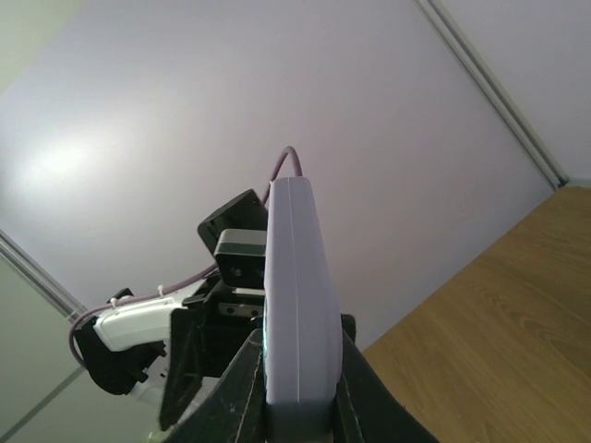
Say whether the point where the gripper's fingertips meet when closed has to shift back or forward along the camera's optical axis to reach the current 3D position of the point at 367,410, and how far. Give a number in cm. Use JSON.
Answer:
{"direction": "back", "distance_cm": 3.4}

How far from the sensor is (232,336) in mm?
293

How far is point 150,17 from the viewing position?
2.399 feet

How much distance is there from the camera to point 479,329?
61.0 centimetres

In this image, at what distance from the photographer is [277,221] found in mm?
97

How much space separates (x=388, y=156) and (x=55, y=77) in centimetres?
72.4

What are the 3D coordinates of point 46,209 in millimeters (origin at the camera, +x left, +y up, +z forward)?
(557, 31, 796)

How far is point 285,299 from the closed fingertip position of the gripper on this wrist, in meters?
0.026

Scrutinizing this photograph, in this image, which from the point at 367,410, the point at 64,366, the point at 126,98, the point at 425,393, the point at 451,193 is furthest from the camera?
the point at 64,366

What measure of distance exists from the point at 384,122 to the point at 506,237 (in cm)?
35.6

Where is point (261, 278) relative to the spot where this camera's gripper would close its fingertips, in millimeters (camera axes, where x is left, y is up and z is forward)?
(25, -6, 161)

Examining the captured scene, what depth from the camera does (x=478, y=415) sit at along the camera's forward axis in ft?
1.597

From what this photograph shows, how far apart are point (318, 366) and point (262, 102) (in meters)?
0.757

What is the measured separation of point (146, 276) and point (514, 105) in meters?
0.893

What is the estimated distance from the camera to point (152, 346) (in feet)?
1.760

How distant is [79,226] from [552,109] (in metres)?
1.003

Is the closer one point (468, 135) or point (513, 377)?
point (513, 377)

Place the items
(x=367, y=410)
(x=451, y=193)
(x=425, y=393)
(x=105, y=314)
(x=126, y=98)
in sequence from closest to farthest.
(x=367, y=410) → (x=105, y=314) → (x=425, y=393) → (x=126, y=98) → (x=451, y=193)

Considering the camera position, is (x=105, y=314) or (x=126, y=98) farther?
(x=126, y=98)

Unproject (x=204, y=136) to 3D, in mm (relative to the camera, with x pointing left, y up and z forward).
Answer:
(199, 187, 775)

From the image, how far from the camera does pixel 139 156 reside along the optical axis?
2.556ft

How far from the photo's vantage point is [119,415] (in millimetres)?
899

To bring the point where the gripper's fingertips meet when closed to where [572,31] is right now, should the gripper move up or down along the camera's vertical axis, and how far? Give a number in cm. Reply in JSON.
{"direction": "up", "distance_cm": 31.2}

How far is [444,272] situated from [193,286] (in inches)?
24.60

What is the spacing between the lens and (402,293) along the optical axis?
0.845 m

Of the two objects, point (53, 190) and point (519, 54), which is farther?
point (53, 190)

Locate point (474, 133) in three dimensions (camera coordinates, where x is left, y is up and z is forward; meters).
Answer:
(-0.390, 0.197, 0.790)
